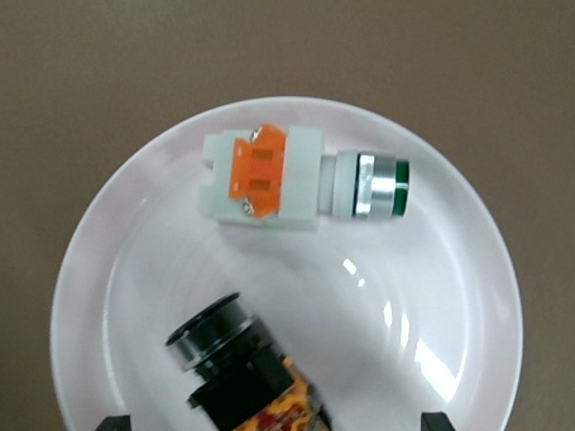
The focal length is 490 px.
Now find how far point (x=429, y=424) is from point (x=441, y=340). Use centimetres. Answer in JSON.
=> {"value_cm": 6.6}
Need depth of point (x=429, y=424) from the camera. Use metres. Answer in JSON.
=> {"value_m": 0.134}
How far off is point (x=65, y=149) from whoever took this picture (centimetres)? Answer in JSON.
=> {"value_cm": 22.9}
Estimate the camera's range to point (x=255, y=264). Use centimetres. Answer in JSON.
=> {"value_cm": 20.9}
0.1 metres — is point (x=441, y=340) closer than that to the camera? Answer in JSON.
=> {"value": false}
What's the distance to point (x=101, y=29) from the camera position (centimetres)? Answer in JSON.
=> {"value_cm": 23.7}
